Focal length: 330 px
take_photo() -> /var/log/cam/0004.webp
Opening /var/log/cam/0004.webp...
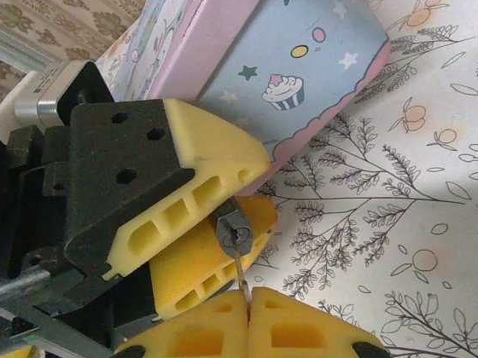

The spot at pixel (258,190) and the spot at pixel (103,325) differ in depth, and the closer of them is the spot at pixel (103,325).
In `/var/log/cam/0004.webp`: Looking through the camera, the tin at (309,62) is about 12.4 centimeters away.
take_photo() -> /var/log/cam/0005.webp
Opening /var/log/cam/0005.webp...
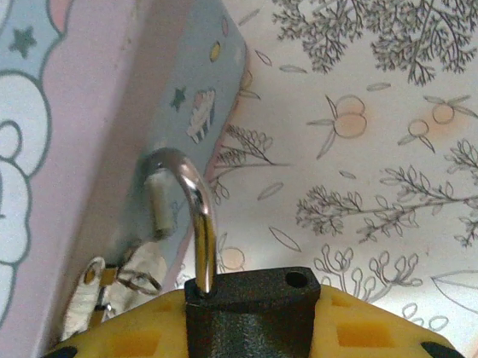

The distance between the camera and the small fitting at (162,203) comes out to 8.7 centimeters.
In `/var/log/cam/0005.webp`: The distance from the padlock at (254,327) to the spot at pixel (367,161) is 7.2 centimeters.
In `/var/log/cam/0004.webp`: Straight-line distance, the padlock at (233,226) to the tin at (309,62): 6.7 centimeters.
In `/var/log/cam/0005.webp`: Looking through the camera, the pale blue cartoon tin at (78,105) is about 5.6 centimeters away.
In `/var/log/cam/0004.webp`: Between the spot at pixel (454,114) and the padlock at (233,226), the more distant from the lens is the spot at pixel (454,114).
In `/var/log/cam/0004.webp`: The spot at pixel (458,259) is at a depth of 12.3 centimeters.
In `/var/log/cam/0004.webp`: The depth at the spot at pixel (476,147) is 13.3 centimeters.
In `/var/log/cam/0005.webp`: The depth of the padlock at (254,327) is 7.4 centimeters.
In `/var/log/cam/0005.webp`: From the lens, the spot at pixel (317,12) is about 12.1 centimeters away.
